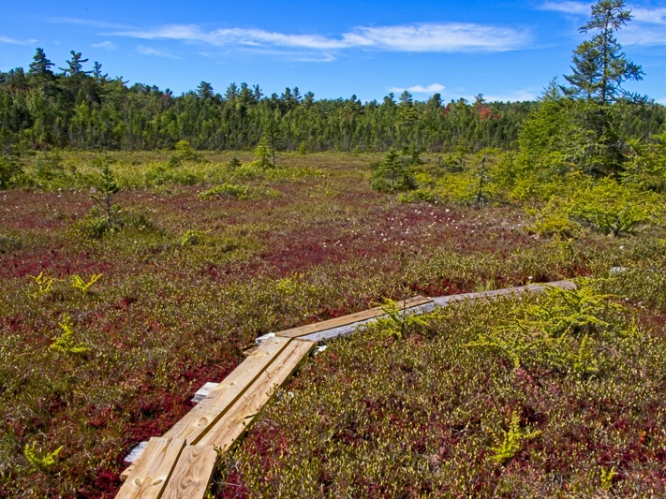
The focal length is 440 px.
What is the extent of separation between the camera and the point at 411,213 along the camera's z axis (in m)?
18.1

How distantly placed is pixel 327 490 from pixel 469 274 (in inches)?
264

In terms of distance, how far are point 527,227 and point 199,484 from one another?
12221mm

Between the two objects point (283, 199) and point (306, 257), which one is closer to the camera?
point (306, 257)

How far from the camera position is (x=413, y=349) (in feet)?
19.3

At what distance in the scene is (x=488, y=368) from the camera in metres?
5.33

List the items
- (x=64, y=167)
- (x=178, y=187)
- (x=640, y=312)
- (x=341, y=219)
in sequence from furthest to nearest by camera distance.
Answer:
(x=64, y=167), (x=178, y=187), (x=341, y=219), (x=640, y=312)

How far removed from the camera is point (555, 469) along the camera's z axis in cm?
381

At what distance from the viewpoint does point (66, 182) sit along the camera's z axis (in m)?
24.0

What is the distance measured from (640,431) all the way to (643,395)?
1.94ft

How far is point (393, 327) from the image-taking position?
6544mm

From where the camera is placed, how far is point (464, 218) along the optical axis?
659 inches

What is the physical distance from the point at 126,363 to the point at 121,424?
3.90 ft

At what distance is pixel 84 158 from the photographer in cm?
4405

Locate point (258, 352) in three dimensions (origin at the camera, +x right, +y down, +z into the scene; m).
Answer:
(-1.05, 1.45, 6.12)

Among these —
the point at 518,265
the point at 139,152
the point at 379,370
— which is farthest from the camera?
the point at 139,152

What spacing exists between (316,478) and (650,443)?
3036 mm

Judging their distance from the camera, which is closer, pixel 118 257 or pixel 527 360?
pixel 527 360

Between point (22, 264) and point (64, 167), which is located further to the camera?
point (64, 167)

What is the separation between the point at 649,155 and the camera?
77.3 feet

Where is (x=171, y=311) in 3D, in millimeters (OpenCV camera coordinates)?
(-2744, 1053, 7403)

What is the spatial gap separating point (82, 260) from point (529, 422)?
35.0 feet

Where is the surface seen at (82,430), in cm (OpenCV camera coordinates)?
(-258, 186, 447)
